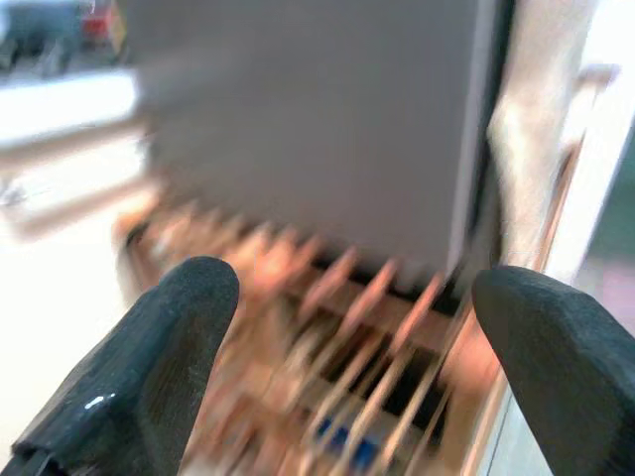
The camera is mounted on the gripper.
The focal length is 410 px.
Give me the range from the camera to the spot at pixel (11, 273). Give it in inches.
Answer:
18.0 inches
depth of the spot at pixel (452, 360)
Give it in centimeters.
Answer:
31.9 centimeters
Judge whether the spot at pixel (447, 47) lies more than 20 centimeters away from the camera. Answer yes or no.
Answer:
yes
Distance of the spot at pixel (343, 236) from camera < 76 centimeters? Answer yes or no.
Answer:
yes
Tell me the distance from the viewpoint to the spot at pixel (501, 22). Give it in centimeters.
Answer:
25.0 centimeters
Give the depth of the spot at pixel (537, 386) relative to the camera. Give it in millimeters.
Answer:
76 millimeters
